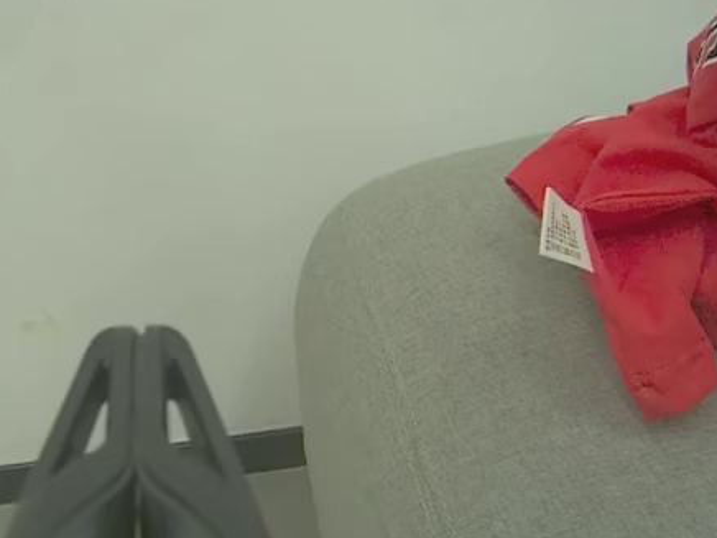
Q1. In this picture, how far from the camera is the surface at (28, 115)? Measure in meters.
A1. Its depth is about 0.604 metres.

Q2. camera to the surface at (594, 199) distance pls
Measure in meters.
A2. Somewhere near 0.359 metres.

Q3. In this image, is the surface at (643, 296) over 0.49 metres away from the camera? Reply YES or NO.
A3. NO.

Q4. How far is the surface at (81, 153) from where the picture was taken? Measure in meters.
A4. The surface at (81, 153) sits about 0.626 metres away.

